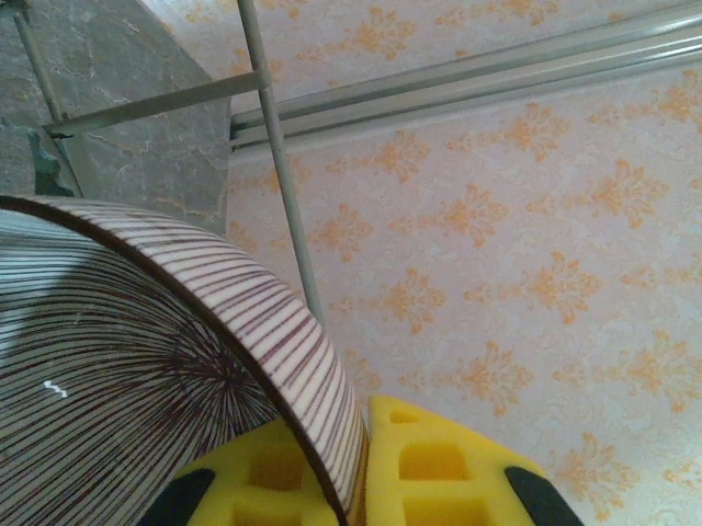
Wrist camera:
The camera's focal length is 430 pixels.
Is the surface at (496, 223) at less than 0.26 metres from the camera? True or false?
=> False
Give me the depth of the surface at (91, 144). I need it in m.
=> Estimated at 0.261 metres.
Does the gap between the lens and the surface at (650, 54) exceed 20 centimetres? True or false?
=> True
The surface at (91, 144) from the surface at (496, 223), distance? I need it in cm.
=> 31.1 centimetres or so.
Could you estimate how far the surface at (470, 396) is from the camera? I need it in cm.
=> Close to 35.1 centimetres.
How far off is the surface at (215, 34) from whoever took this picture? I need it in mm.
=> Around 355 millimetres.
